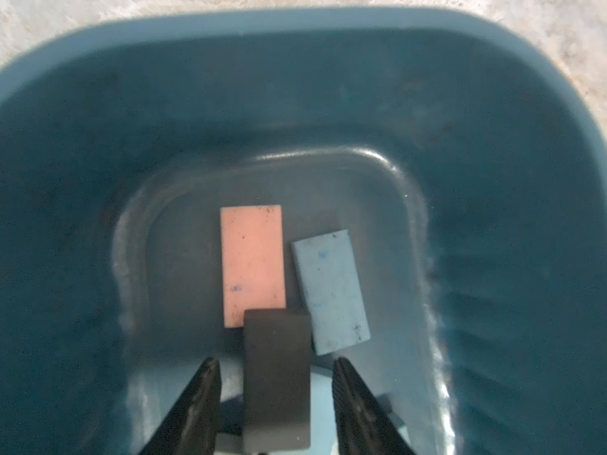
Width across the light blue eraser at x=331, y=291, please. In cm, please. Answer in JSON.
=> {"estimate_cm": 2.4}
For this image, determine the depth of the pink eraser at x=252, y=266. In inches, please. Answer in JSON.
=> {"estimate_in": 4.3}
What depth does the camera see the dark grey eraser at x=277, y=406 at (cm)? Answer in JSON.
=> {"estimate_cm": 10.0}
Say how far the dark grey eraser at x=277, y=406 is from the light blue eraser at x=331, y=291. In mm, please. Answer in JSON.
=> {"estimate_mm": 44}
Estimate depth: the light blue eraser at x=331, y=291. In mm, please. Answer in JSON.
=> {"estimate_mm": 115}
